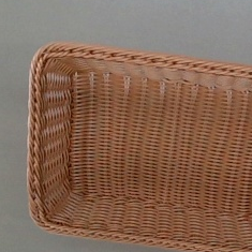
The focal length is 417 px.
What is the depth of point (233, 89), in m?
0.530
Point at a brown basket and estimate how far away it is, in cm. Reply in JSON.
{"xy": [169, 59], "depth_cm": 47.1}
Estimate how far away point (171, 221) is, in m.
0.556
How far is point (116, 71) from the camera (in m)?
0.522
